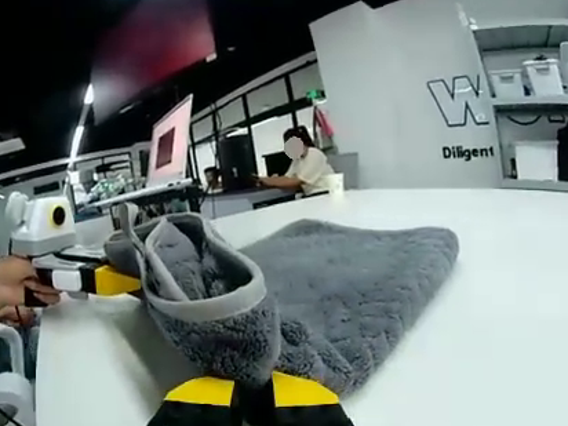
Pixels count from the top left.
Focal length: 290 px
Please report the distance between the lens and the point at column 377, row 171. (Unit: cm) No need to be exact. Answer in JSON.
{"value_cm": 283}

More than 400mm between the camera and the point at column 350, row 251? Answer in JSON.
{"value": false}

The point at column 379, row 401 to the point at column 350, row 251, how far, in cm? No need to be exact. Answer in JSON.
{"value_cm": 19}

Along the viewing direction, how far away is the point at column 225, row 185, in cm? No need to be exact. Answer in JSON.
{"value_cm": 309}

